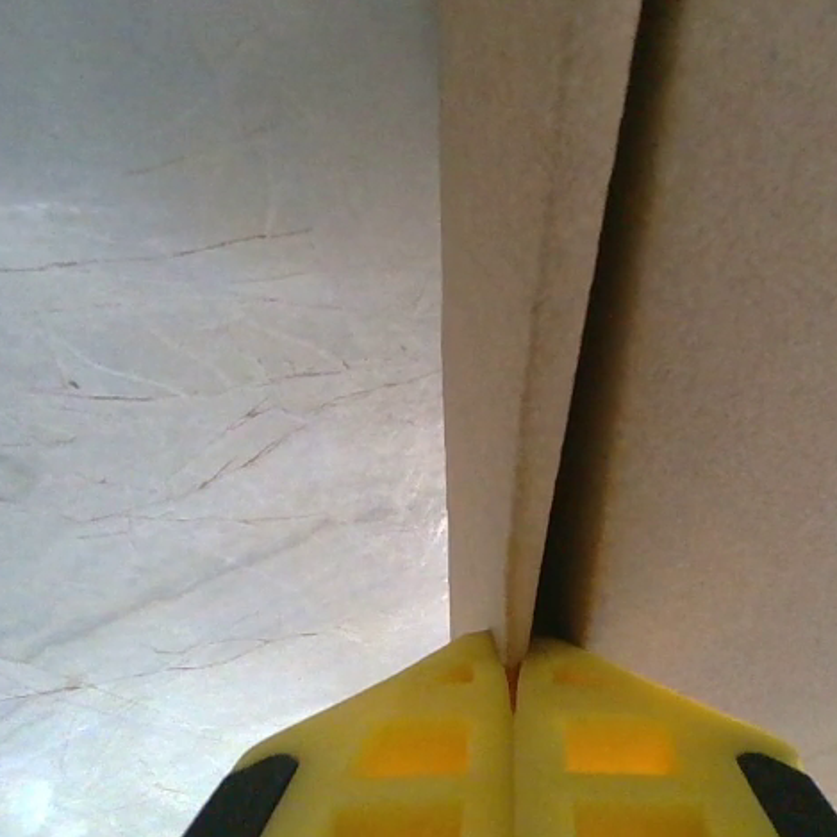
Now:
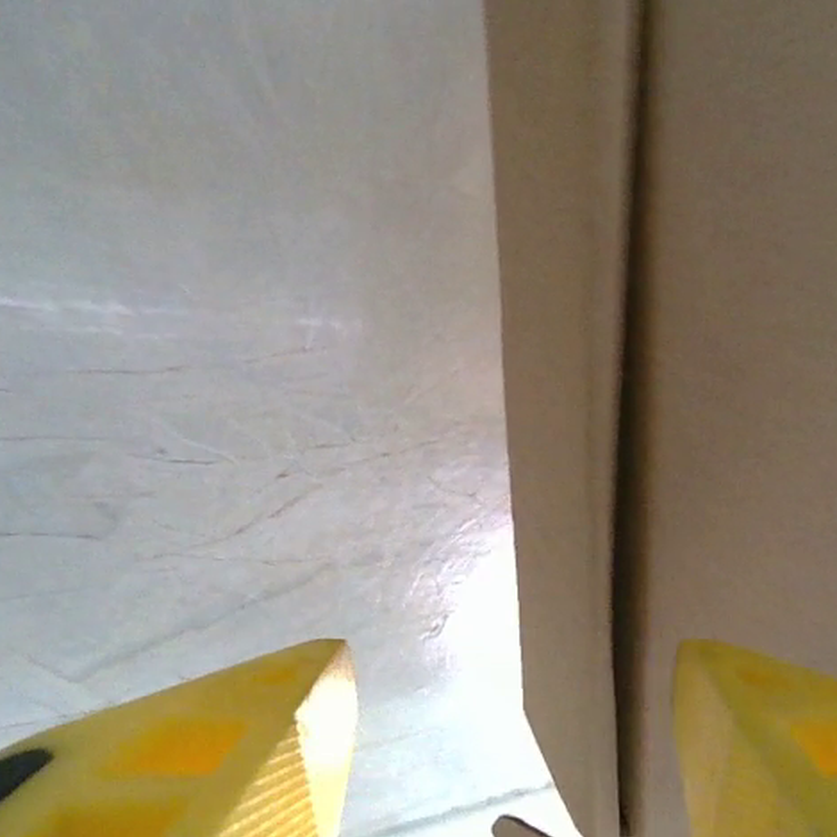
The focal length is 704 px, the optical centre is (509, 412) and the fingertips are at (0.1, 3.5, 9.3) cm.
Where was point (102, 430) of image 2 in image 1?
out of view
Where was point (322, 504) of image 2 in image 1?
[310, 448]
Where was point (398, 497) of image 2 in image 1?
[411, 437]
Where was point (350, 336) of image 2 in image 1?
[329, 220]
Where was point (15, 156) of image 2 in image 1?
out of view
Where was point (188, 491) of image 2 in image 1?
[123, 437]
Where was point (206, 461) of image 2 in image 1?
[141, 397]
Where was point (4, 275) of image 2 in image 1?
out of view
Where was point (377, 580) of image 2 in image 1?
[388, 537]
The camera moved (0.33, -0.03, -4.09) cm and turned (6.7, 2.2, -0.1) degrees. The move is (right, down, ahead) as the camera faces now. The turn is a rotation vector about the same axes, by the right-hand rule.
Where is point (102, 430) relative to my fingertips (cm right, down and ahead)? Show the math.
Same point in image 1: out of view, so can't triangulate
Estimated depth ≈ 12.6 cm
Right of the camera = (x − centre x) × depth / focal length = (102 − 509) × 12.6 / 704 = -7.3 cm
Down from the camera = (y − centre y) × depth / focal length = (430 − 412) × 12.6 / 704 = 0.3 cm
From the fingertips = (right, down, depth) − fingertips = (-7.3, 0.3, 12.6) − (0.1, 3.5, 9.3) = (-7.4, -3.2, 3.3) cm
Between the fingers? no
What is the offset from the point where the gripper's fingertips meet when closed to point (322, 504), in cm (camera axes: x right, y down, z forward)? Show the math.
Same point in image 1: (310, 448)
Lens distortion: small
Without the rotation = (310, 448) rotated by (-6.7, -2.2, 0.1) degrees = (277, 532)
Shift in x = 277 − 322 = -45 px
Pixels from centre = 277 − 509 = -232 px
Depth = (focal length × move right − pixels from centre × move ahead) / shift = (704 × 0.33 − (-232) × (-4.09)) / (-45) = (232.32 − 948.88) / (-45) = -716.56 / (-45) = 15.9 cm
Right of the camera = (x − centre x) × depth / focal length = (322 − 509) × 15.9 / 704 = -4.2 cm
Down from the camera = (y − centre y) × depth / focal length = (504 − 412) × 15.9 / 704 = 2.1 cm
From the fingertips = (right, down, depth) − fingertips = (-4.2, 2.1, 15.9) − (0.1, 3.5, 9.3) = (-4.3, -1.4, 6.6) cm
Between the fingers? no
